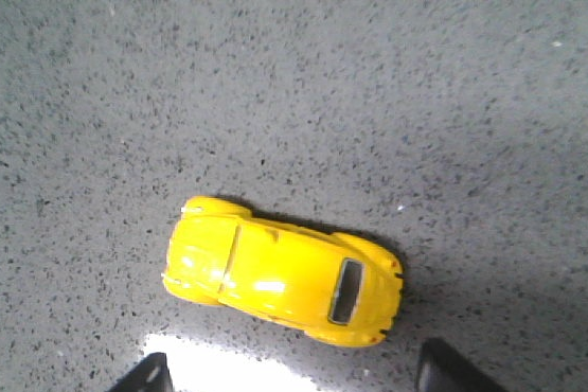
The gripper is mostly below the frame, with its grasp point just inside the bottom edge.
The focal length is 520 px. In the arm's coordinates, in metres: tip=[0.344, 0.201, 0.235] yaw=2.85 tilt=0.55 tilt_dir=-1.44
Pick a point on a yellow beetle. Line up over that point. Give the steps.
Yellow beetle: at (330, 286)
Where the gripper would land: (369, 349)
Error right in the image ≈ -0.010 m
Error up in the image ≈ 0.026 m
Image right, in the arm's axes = (cos(yaw), sin(yaw)) = (cos(2.85), sin(2.85)) = (-0.958, 0.287)
Image up, in the arm's axes = (-sin(yaw), cos(yaw)) = (-0.287, -0.958)
Move = error right × image right + error up × image up = -0.010 × (-0.958, 0.287) + 0.026 × (-0.287, -0.958) = (0.002, -0.028) m
New position = tip + move = (0.344, 0.201) + (0.002, -0.028) = (0.346, 0.173) m
Distance to move = √(0.002² + (-0.028)²) = 0.028 m
Already lined up (within 0.02 m)? 0.028 ≥ 0.02, so no
